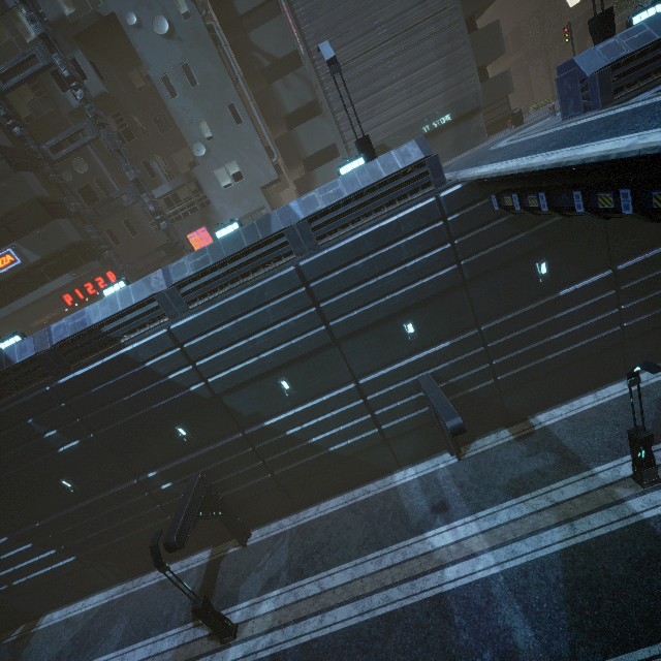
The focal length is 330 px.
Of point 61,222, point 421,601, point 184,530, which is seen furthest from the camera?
point 61,222

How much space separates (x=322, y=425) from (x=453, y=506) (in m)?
6.73

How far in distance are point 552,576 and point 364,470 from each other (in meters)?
8.50

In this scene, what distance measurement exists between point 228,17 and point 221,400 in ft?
79.0

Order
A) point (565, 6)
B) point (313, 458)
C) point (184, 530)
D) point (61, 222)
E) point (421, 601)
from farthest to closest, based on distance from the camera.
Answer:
1. point (565, 6)
2. point (61, 222)
3. point (313, 458)
4. point (184, 530)
5. point (421, 601)

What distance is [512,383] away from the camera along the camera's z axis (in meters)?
15.7

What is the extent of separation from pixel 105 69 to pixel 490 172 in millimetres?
26960

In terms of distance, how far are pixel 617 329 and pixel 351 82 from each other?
19942 mm

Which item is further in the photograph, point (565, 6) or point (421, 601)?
point (565, 6)

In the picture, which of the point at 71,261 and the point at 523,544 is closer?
the point at 523,544

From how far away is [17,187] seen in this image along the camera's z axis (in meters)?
19.9

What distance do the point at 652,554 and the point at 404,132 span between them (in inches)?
920

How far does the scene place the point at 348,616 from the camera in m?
12.6

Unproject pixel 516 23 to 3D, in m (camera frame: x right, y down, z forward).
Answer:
(22.56, -37.19, 40.00)

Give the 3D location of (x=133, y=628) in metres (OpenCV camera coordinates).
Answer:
(-9.66, 14.62, 16.22)

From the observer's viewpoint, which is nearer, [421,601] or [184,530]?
[421,601]

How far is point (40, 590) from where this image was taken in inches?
748

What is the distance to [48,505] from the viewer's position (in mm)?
16844

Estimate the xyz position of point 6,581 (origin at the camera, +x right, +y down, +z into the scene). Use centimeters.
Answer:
(-1793, 1392, 1830)

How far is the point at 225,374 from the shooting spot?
47.9 ft

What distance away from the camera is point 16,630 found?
19.6 meters

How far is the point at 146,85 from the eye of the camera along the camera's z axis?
24.7m

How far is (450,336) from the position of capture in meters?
15.1
